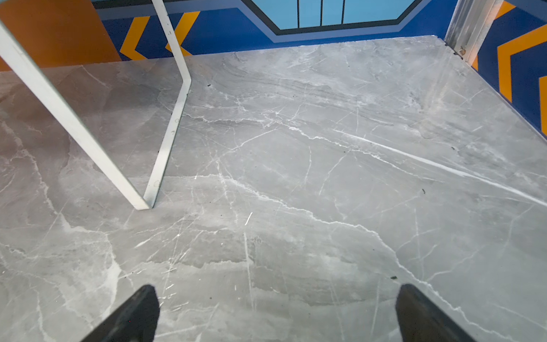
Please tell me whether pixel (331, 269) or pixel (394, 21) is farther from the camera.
pixel (394, 21)
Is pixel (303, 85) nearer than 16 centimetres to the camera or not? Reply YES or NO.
NO.
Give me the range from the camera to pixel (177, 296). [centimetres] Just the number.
17.5
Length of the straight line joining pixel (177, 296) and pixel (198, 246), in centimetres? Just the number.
3.4
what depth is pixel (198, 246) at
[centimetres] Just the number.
19.6
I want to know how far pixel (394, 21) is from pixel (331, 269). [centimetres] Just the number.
40.0
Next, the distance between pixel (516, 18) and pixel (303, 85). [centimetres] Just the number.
29.8
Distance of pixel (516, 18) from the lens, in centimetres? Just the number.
30.9
